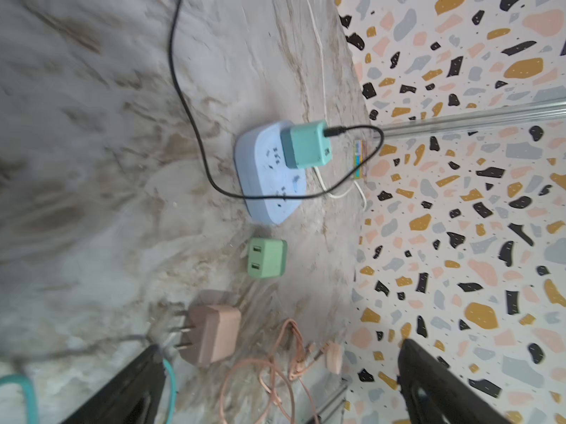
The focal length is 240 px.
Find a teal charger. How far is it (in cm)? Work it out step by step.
Location: (306, 145)
Edges: (283, 150), (329, 141)
Size in pixels = √((329 - 283)² + (150 - 141)²) = 47 px
Actual size ≈ 5.0 cm
Distance from the camera = focal length · actual size / size in pixels = 240 · 5.0 / 47 = 25.5 cm
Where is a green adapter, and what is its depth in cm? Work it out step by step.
Location: (265, 251)
Edges: (266, 277), (267, 238)
Size in pixels = √((267 - 266)² + (277 - 238)²) = 39 px
Actual size ≈ 4.1 cm
Distance from the camera = focal length · actual size / size in pixels = 240 · 4.1 / 39 = 25.2 cm
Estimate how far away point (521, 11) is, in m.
0.44
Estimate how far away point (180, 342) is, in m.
0.20
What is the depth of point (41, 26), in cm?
12.3
